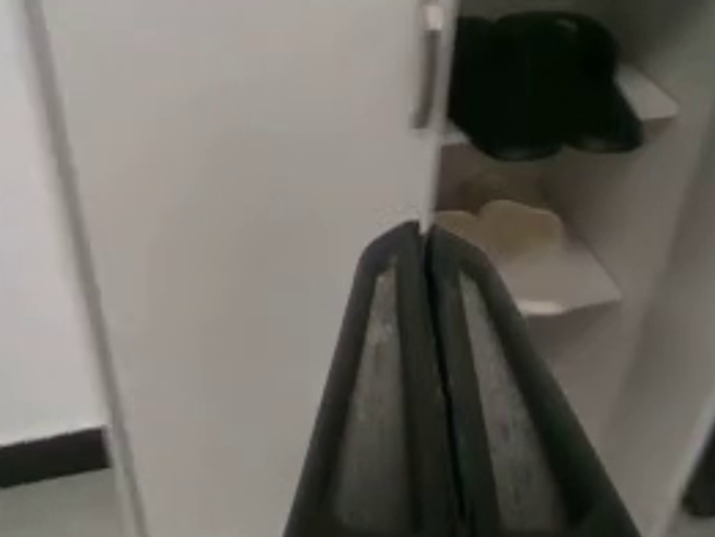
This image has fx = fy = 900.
From where this photo was taken, how far away is the surface at [601, 297] (inches)?
34.1 in.
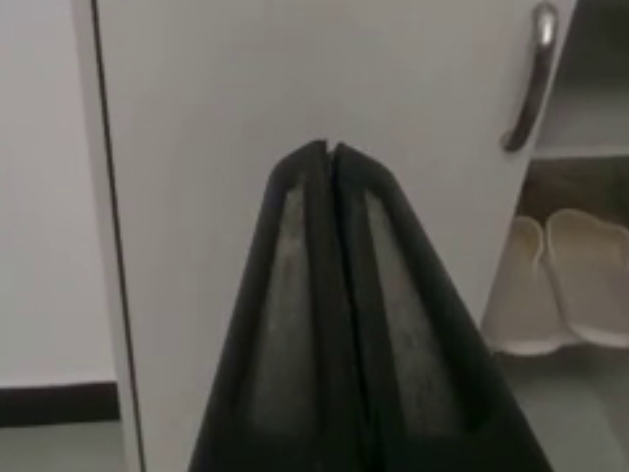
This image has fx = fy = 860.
From where this photo was taken, how far away is the surface at [191, 69] (inches)?
15.7 in.
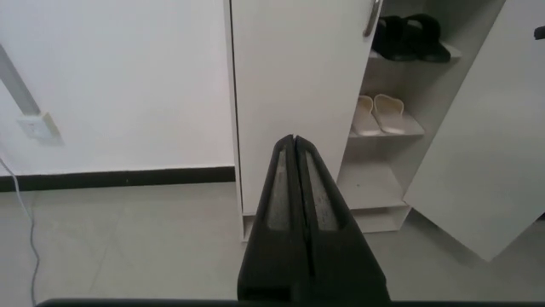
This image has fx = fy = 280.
From where this photo was taken, how far away is the surface at [157, 152] (inches)?
35.8 in.
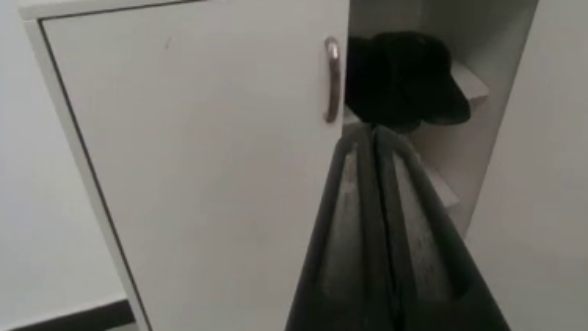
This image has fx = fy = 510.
From where this photo was taken, how far away is the surface at [458, 159] (inches)?
30.2 in.
